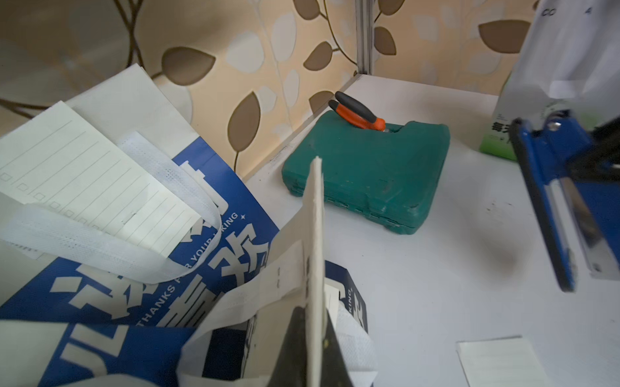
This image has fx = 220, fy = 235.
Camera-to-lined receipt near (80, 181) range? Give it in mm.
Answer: 181 millimetres
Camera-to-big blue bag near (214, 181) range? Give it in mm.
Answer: 250 millimetres
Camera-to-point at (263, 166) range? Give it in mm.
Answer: 491 millimetres
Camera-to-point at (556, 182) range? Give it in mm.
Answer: 186 millimetres
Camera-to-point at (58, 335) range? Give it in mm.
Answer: 118 millimetres
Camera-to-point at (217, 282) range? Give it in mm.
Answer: 263 millimetres
